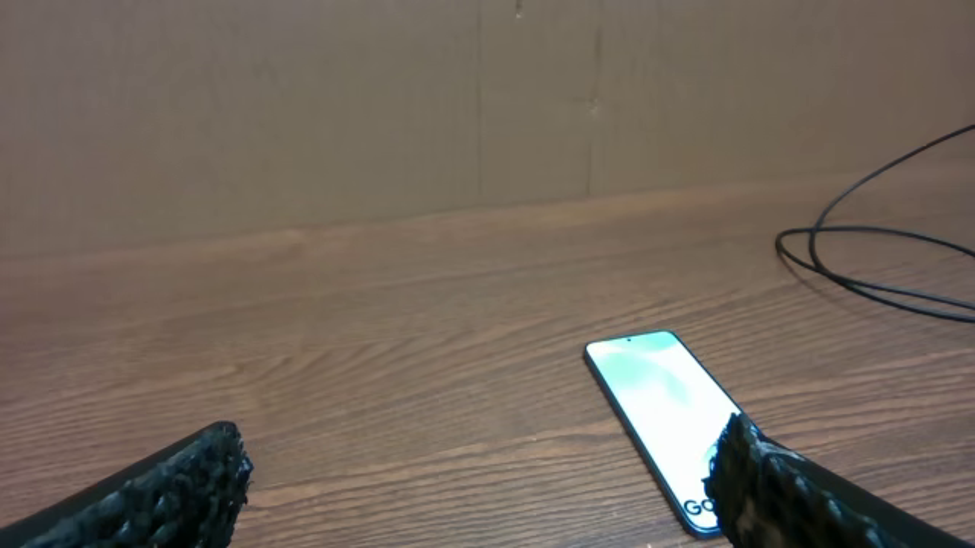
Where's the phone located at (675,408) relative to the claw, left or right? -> Right.
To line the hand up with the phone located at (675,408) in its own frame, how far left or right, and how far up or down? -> Right: 4.7 in and down: 5.7 in.
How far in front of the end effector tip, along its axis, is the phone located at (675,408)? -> About 6.9 in.
